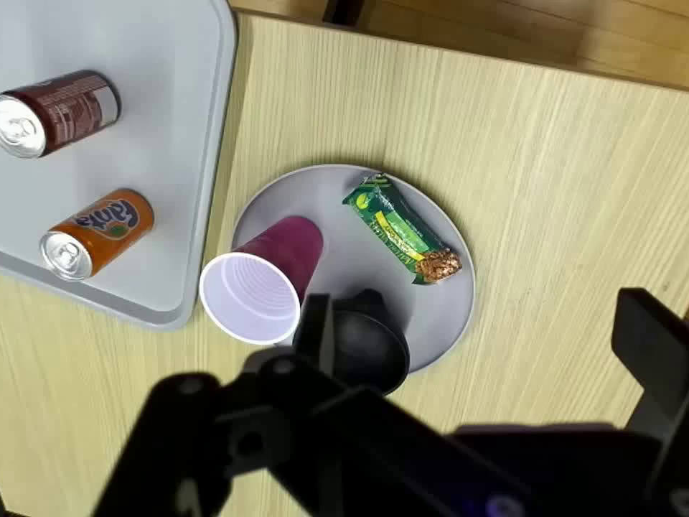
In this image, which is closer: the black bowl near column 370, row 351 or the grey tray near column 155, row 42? The grey tray.
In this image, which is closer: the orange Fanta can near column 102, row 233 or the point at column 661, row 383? The point at column 661, row 383.
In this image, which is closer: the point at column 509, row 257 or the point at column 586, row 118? The point at column 586, row 118.
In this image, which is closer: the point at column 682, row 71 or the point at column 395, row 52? The point at column 395, row 52.
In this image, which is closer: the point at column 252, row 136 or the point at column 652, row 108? The point at column 652, row 108.
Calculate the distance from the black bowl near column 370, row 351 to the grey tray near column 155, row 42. Roughly 372 mm.
